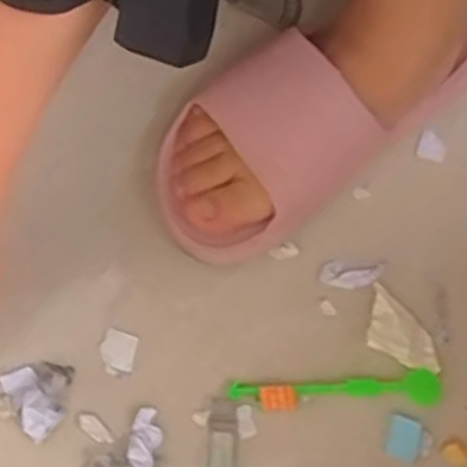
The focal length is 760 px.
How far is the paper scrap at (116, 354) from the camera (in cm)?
45.3
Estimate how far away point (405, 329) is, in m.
0.451
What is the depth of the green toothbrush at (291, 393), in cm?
43.9
